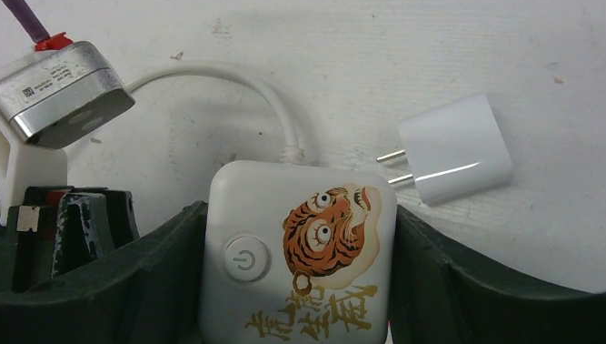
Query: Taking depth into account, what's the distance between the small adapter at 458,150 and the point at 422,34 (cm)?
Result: 8.1 cm
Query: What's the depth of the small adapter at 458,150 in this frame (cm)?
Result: 17.7 cm
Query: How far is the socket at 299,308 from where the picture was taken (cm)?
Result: 10.8 cm
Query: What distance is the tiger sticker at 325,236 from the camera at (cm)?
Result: 10.9 cm
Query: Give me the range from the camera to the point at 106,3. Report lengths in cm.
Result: 32.5 cm
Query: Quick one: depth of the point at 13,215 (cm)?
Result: 14.5 cm
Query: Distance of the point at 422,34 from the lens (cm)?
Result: 22.0 cm
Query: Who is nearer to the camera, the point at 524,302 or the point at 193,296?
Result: the point at 524,302
